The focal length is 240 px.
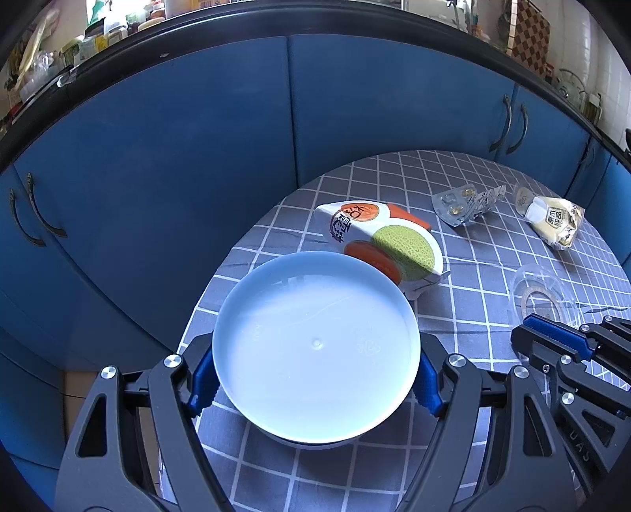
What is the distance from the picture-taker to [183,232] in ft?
0.92

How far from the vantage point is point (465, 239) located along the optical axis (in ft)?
0.56

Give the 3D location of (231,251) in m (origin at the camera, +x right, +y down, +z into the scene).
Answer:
(-0.059, -0.002, 0.166)

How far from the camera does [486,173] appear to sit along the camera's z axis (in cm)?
24.8

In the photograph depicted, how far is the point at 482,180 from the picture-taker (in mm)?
233

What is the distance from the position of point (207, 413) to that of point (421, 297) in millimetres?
140

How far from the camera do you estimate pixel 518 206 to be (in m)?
0.20

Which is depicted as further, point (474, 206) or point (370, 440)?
point (474, 206)

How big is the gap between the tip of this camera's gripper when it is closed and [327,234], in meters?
0.05

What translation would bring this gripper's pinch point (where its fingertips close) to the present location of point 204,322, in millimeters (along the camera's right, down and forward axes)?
(-66, 6, 1)

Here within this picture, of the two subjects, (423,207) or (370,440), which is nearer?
(370,440)

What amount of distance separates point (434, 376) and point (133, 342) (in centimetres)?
60.2

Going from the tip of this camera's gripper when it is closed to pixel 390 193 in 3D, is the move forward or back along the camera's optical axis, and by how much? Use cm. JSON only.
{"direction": "forward", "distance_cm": 7.8}

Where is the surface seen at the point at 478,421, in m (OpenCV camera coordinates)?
(0.090, 0.092, 0.086)

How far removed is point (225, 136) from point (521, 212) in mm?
325

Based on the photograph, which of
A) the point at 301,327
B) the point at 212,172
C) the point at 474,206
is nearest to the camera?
the point at 301,327

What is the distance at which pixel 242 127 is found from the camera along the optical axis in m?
0.21

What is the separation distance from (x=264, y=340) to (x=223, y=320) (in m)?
0.02

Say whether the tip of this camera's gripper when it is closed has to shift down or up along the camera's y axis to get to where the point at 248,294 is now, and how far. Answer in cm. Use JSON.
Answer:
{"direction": "up", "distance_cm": 2.0}

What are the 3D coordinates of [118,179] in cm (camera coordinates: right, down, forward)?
(-21.7, -8.3, 19.5)

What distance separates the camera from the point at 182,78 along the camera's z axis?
15.2 centimetres

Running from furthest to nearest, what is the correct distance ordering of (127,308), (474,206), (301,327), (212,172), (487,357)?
1. (127,308)
2. (212,172)
3. (474,206)
4. (487,357)
5. (301,327)

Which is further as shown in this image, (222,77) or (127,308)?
(127,308)

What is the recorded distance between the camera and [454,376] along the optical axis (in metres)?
0.06

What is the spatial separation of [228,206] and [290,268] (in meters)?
0.21

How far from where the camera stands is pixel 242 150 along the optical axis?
0.754 feet

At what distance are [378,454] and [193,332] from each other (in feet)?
0.40
